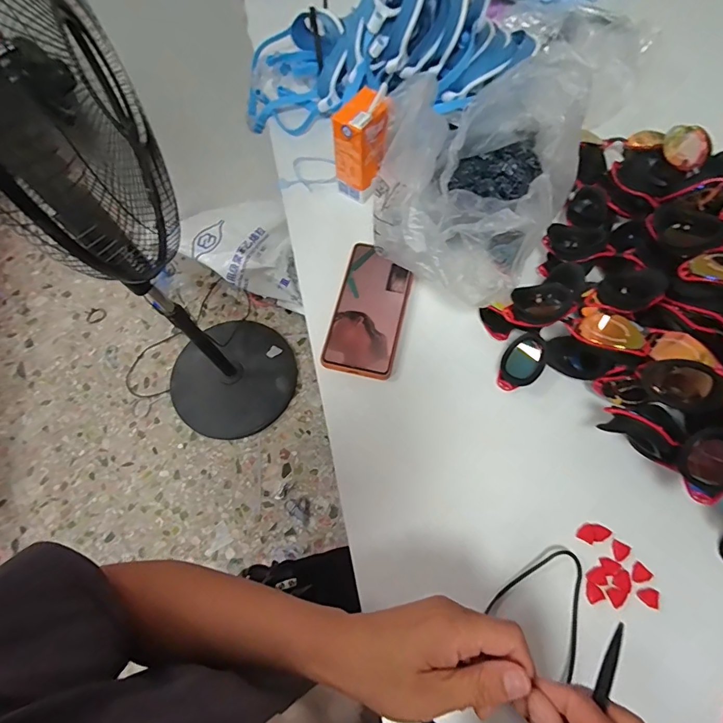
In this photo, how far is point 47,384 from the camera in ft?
4.354

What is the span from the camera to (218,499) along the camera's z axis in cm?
116.5

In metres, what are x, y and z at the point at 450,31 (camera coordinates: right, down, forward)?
(0.113, -0.419, 0.528)

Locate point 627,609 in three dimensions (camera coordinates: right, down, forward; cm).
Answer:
(22.9, 21.4, 35.9)

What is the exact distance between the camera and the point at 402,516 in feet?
1.276

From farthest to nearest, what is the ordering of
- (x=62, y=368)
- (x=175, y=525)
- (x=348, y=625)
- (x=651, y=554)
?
1. (x=62, y=368)
2. (x=175, y=525)
3. (x=651, y=554)
4. (x=348, y=625)

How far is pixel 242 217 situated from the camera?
3.677 ft

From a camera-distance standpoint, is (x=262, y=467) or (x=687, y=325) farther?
(x=262, y=467)

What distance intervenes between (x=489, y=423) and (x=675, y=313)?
20.8 centimetres

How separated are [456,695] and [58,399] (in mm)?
1464

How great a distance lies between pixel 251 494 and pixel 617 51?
1.207 meters

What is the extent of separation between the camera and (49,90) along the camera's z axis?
0.449 meters

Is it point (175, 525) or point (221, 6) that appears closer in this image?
point (221, 6)

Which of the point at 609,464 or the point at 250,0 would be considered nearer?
the point at 609,464

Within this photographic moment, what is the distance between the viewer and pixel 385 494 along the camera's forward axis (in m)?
0.397

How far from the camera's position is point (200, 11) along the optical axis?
2.575 feet

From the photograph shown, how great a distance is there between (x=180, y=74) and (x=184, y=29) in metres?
0.078

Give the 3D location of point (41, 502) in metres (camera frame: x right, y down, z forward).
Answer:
(-0.905, 0.398, 1.177)

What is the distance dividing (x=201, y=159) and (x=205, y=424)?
0.713 meters

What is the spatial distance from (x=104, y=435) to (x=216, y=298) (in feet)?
1.782

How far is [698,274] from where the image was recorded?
38.8cm

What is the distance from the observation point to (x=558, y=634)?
0.349 metres

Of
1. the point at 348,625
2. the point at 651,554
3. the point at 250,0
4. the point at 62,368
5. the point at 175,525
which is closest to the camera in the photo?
the point at 348,625
